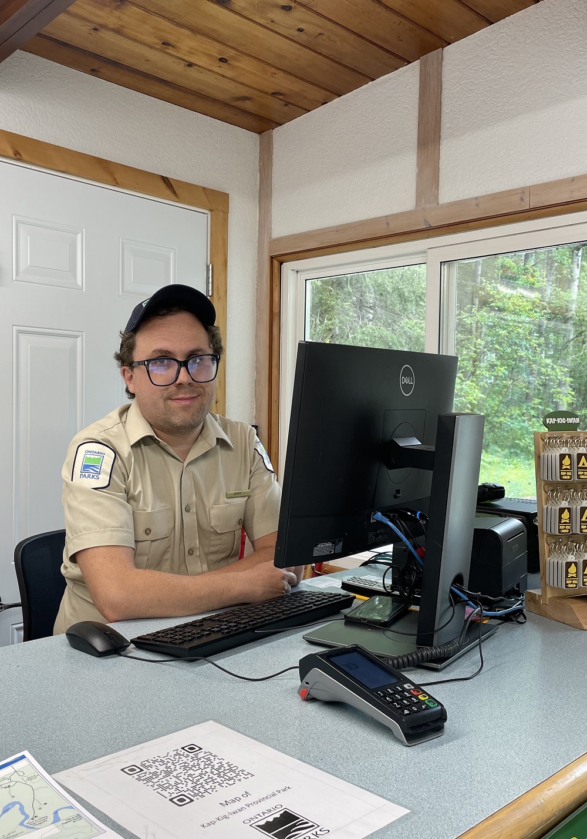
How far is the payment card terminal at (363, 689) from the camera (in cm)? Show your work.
Endpoints: (300, 660), (444, 723)
True span ≈ 21.1 cm
Span in the image = √((444 - 300)² + (723 - 660)²) = 157 px
Focal length ≈ 690 px
Distance = focal length × true span / span in the image = 690 × 21.1 / 157 = 92.7 cm
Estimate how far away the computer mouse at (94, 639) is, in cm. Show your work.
Endpoints: (68, 628), (125, 649)
True span ≈ 10.2 cm
Span in the image = √((125 - 68)² + (649 - 628)²) = 61 px
Distance = focal length × true span / span in the image = 690 × 10.2 / 61 = 115.4 cm
